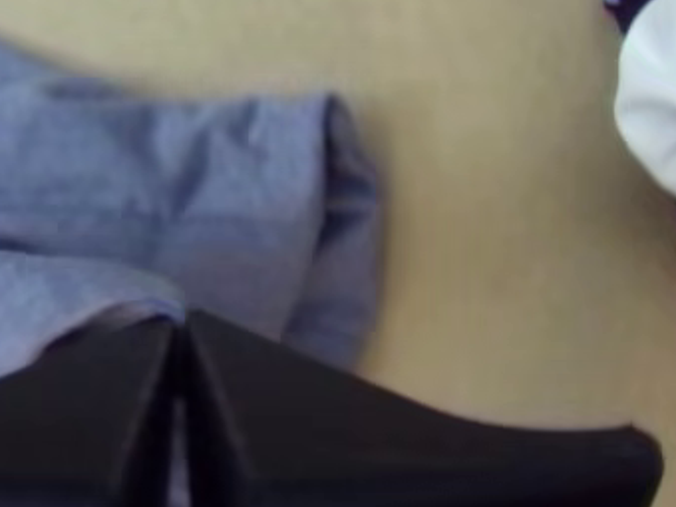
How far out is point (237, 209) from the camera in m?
0.207

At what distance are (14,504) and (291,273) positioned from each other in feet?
0.559

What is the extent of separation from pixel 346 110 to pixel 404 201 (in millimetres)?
37

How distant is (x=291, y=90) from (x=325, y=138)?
0.028 meters

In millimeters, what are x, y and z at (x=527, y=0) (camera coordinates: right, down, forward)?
(75, -91, 240)

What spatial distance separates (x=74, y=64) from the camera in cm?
22.8

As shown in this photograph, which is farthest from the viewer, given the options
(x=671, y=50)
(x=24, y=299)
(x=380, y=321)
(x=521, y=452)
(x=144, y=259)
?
(x=380, y=321)

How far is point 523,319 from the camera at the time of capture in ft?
0.762

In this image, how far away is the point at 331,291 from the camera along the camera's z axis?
21.5 cm

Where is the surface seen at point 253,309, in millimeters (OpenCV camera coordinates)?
(-25, 17, 204)

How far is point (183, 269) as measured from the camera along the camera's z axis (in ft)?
0.669

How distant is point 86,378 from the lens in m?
0.068

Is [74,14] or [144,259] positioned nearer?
[144,259]

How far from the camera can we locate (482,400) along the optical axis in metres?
0.230

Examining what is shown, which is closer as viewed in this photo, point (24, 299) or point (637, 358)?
point (24, 299)

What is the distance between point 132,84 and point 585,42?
17.1cm

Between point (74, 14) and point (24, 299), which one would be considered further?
point (74, 14)

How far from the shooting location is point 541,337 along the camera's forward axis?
0.232 meters

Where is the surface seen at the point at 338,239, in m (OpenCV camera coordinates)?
(0.000, -0.004, 0.217)

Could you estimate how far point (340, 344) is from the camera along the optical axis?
0.710 feet

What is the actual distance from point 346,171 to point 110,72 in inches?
3.63

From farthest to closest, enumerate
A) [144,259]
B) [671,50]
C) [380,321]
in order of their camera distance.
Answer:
[380,321] → [144,259] → [671,50]

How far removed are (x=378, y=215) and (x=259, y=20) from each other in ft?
0.268
